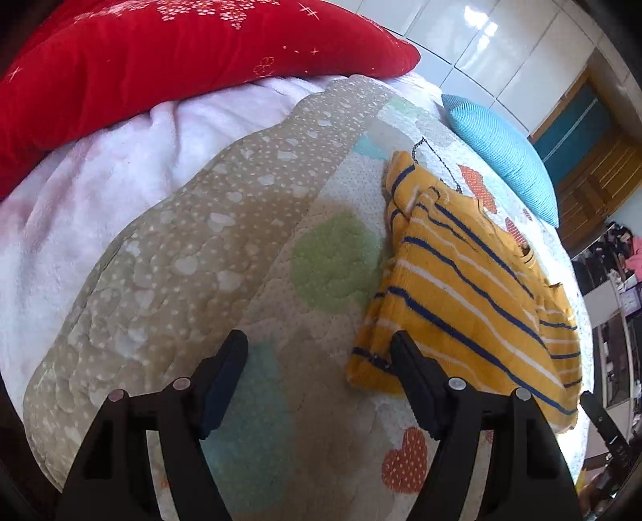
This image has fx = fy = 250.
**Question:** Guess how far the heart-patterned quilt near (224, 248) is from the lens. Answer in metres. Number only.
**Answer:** 0.142

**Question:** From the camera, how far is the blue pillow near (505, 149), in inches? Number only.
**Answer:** 15.9

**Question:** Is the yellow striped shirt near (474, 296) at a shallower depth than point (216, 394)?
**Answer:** No.

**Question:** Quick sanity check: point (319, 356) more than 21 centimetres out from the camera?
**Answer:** No.

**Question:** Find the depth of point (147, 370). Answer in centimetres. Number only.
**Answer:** 9.1

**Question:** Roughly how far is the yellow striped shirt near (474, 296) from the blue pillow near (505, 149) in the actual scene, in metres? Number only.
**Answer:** 0.513

